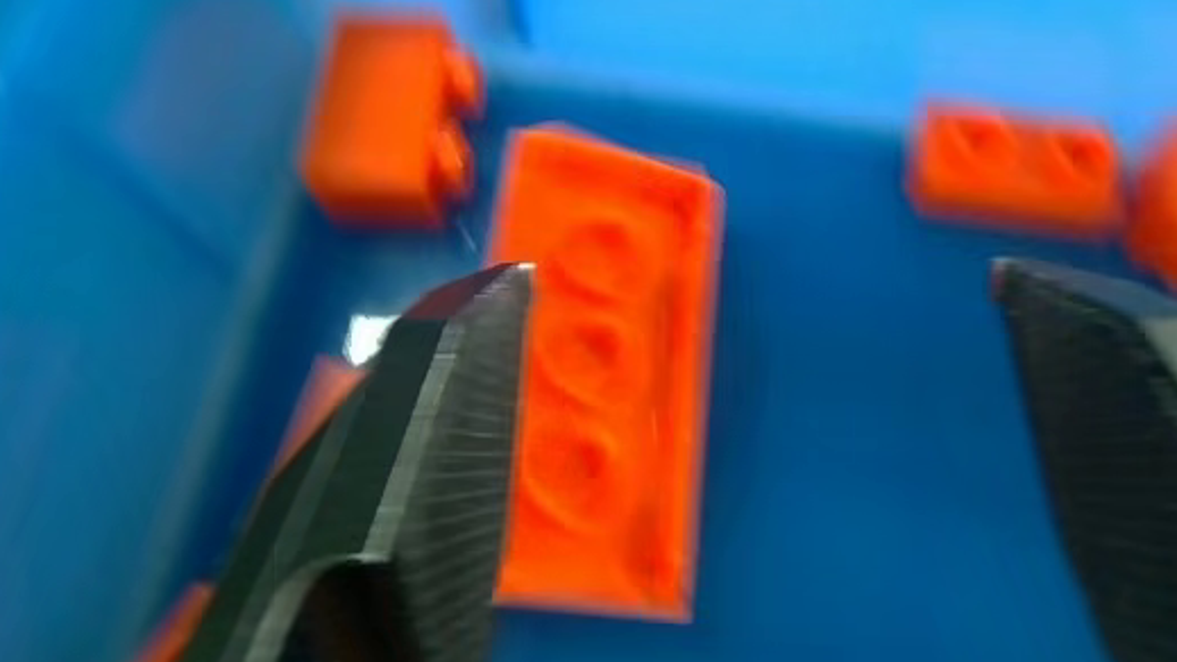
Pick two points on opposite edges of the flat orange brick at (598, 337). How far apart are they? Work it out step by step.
Physical span: about 7.1 cm
Edge pixels: (577, 609), (613, 146)
Apparent span = sqrt((613 - 577)^2 + (609 - 146)^2) = 464 px
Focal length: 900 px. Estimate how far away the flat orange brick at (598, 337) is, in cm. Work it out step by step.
Distance = focal length * physical span / apparent span = 900 * 7.1 / 464 = 13.8 cm
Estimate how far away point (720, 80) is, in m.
0.166
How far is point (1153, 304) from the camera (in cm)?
7.8
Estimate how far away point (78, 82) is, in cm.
11.2
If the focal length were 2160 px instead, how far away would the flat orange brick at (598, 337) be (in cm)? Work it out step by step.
Distance = focal length * physical span / apparent span = 2160 * 7.1 / 464 = 33.1 cm
